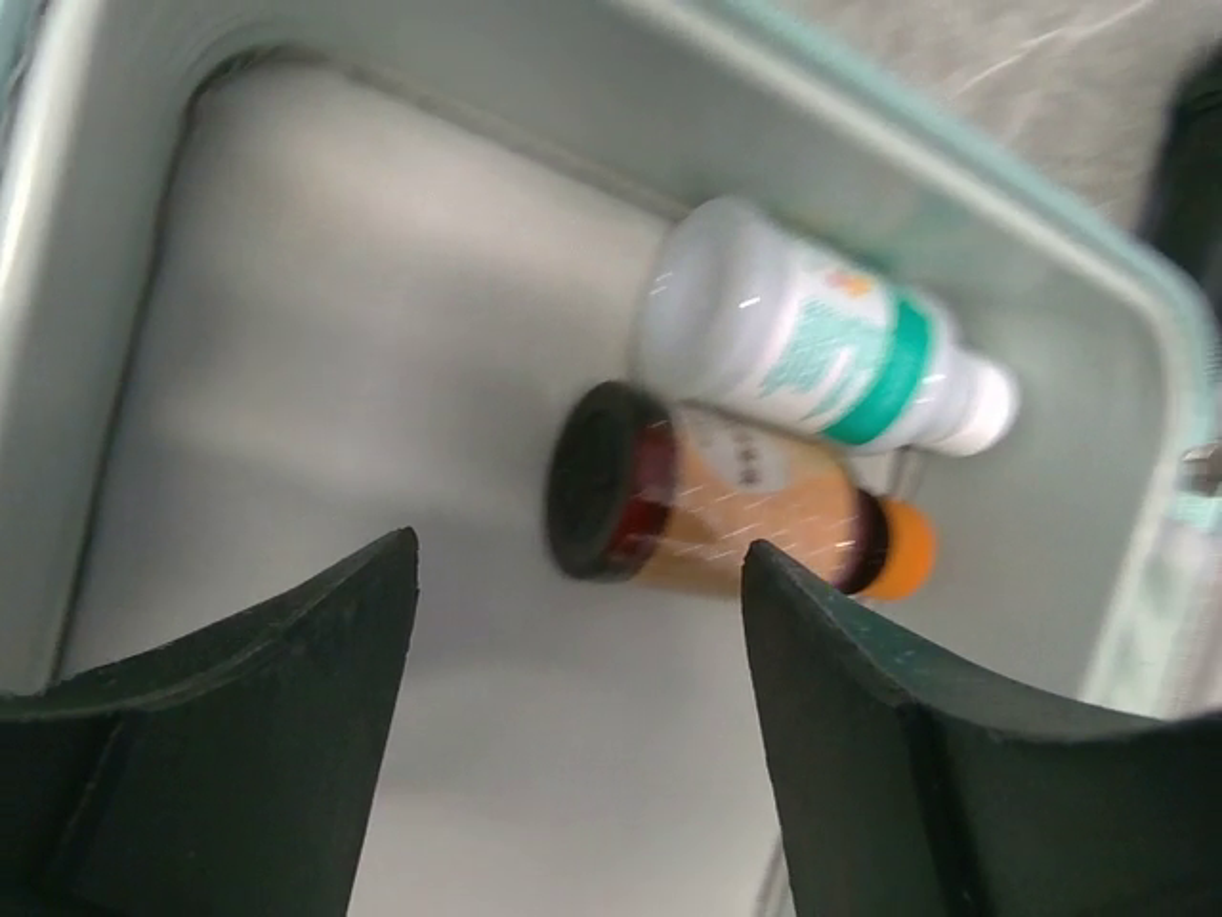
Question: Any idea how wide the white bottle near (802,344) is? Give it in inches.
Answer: About 1.6 inches

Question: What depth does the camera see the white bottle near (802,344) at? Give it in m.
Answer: About 0.157 metres

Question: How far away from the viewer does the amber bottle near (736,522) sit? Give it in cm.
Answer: About 15.9 centimetres

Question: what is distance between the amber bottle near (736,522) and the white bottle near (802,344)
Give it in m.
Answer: About 0.040 metres

